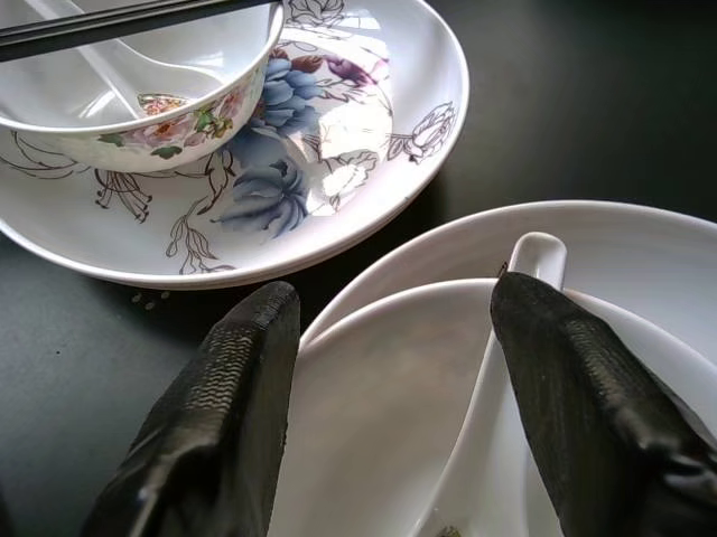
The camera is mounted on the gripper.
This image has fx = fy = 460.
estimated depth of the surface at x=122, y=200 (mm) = 201
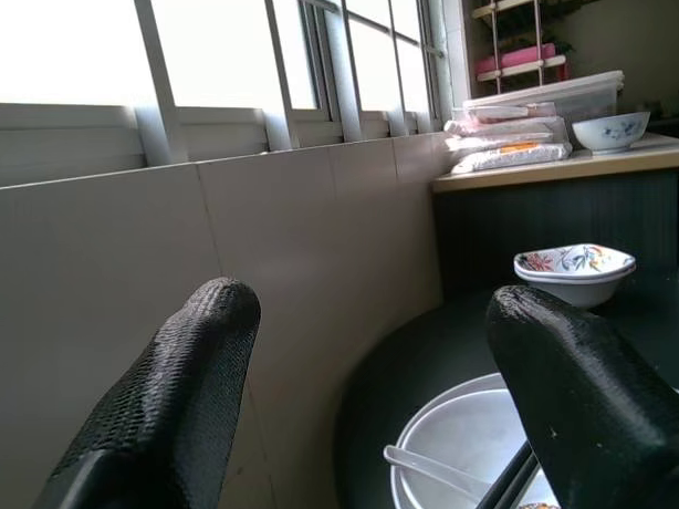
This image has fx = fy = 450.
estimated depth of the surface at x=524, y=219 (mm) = 798
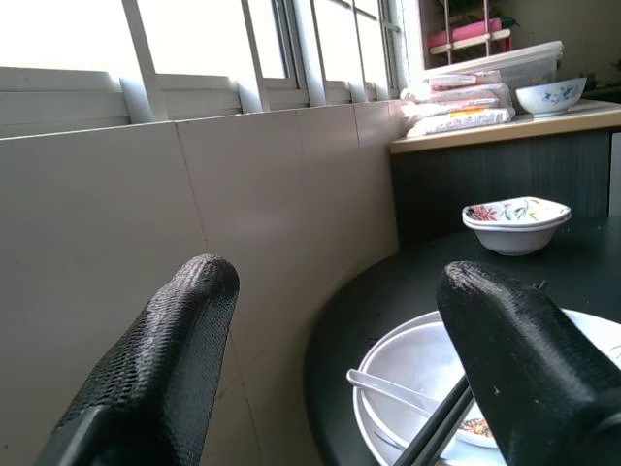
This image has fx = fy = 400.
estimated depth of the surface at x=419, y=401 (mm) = 260
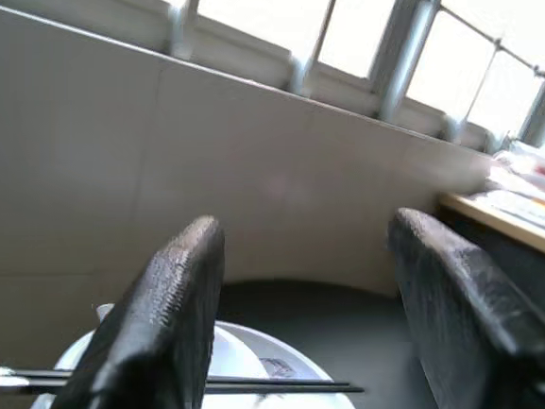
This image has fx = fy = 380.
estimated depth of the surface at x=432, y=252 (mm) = 76
